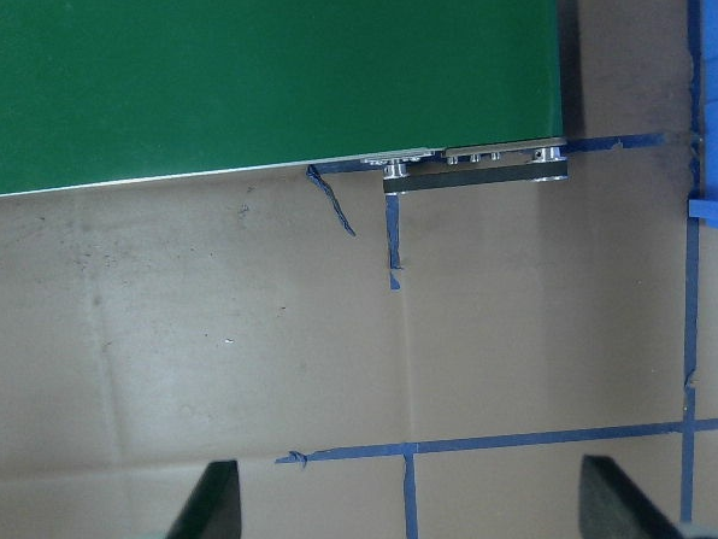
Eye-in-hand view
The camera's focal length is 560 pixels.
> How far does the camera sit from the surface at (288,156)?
36.7 cm, roughly.
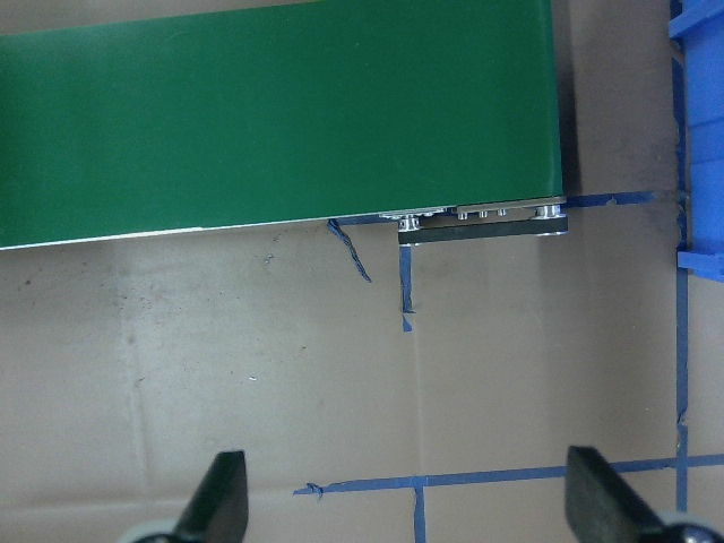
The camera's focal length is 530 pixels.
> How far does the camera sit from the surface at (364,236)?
45.4 cm, roughly.
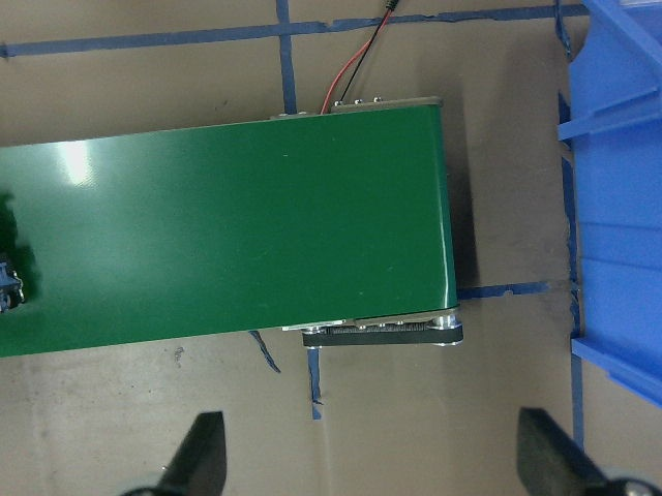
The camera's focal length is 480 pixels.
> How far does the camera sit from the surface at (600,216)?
39.0 cm, roughly.
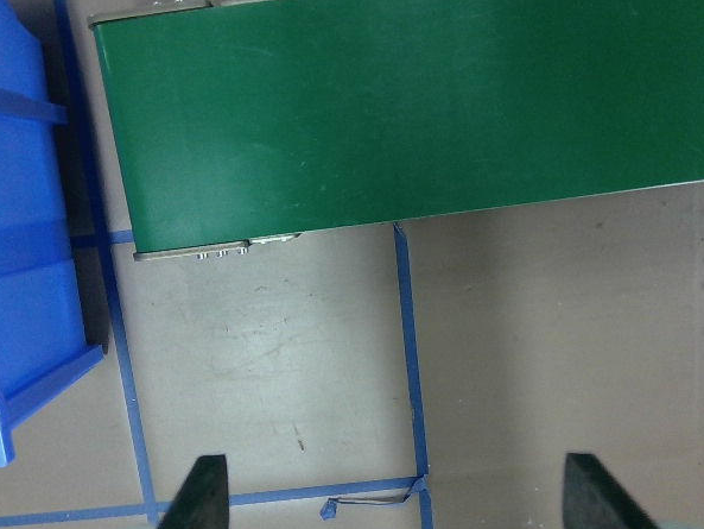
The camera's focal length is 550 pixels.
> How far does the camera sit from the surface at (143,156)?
36.9 cm, roughly.
